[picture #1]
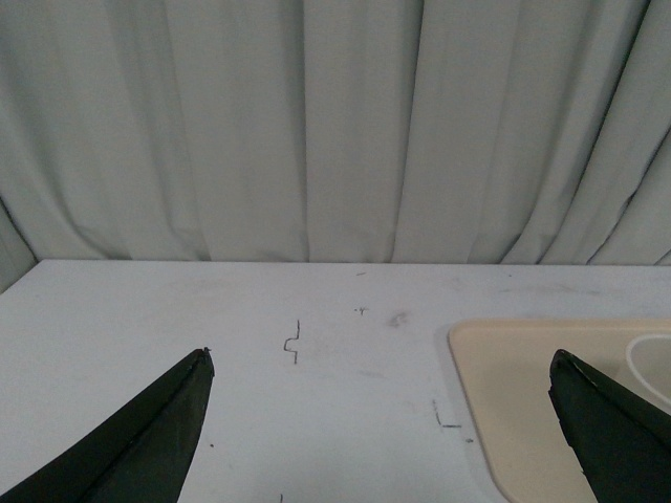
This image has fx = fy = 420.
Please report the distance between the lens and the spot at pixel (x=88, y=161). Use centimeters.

51

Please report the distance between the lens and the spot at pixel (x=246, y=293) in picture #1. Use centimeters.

55

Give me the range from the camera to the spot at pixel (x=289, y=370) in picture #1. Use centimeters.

44

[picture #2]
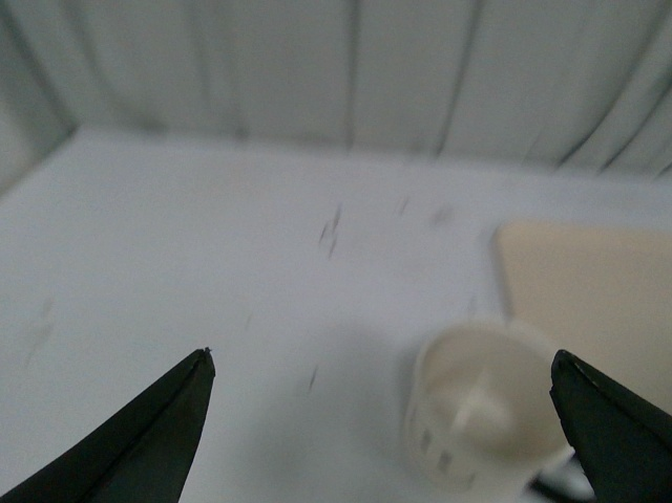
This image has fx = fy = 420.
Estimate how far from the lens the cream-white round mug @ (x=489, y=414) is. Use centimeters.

31

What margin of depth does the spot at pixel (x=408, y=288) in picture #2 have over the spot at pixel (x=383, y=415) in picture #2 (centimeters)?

9

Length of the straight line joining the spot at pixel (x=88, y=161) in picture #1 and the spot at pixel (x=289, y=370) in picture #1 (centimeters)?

36

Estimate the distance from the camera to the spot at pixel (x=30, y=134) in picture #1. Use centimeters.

49

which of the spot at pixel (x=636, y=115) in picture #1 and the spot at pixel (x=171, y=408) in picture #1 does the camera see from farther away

spot at pixel (x=636, y=115) in picture #1

